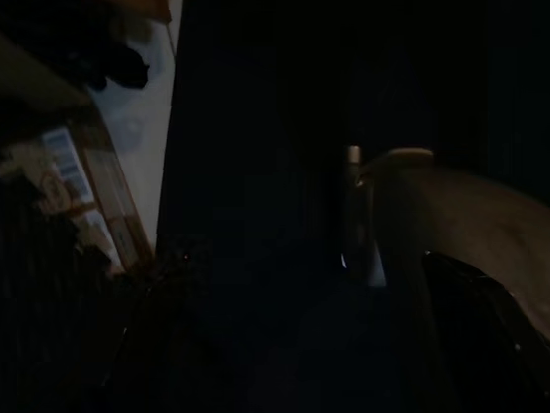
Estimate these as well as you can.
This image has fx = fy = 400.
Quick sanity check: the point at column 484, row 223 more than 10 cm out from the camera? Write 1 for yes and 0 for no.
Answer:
1
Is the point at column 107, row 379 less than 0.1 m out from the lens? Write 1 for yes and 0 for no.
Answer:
1
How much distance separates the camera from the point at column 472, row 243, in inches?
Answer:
5.7 in.
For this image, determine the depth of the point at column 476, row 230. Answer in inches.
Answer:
5.9 in.
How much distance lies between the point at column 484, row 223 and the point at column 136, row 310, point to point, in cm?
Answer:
12.9 cm.
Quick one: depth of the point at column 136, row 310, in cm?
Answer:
8.1 cm.
